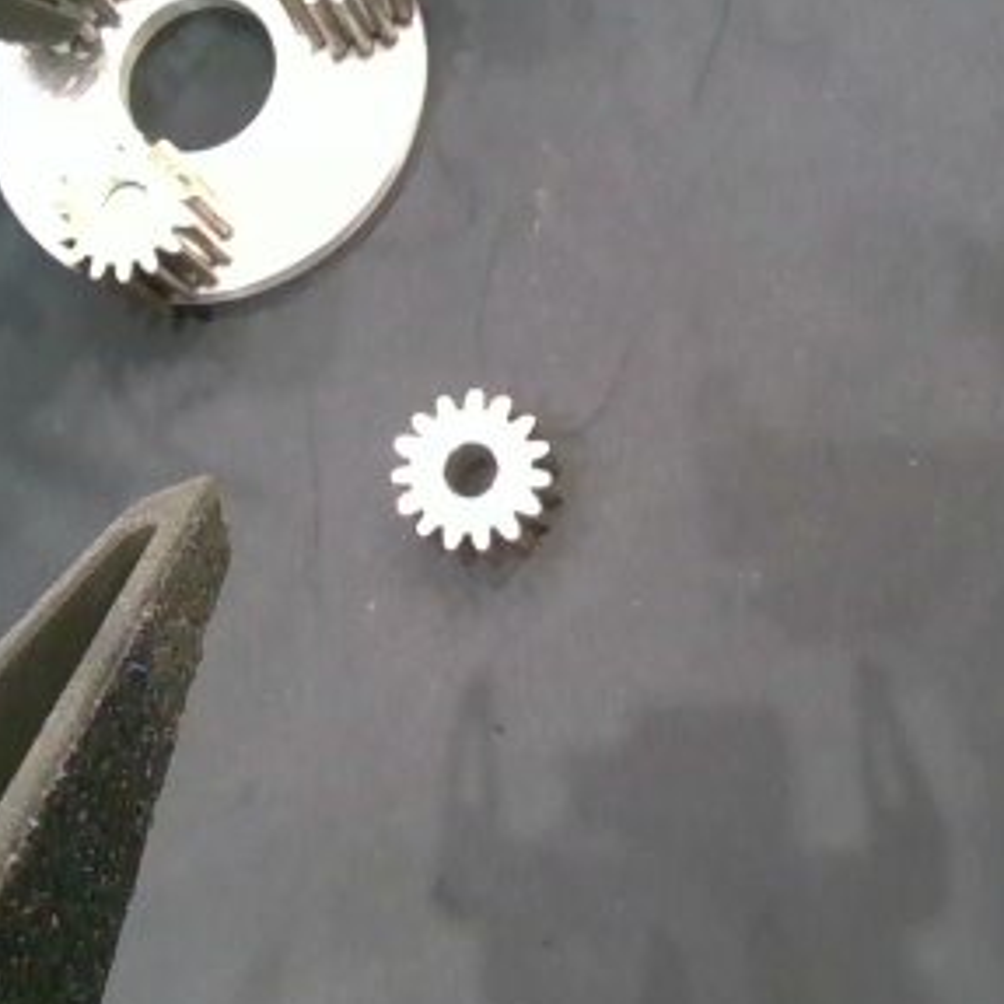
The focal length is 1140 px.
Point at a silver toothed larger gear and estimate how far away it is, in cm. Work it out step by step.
Position in the image: (477, 477)
Edges: (459, 403), (489, 551)
Size in the image = √((489 - 459)² + (551 - 403)²) = 151 px
Physical size ≈ 3.9 cm
Depth = focal length × physical size / size in the image = 1140 × 3.9 / 151 = 29.4 cm
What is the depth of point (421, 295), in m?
0.328
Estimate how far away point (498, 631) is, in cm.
31.4
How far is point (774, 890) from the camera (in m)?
0.296
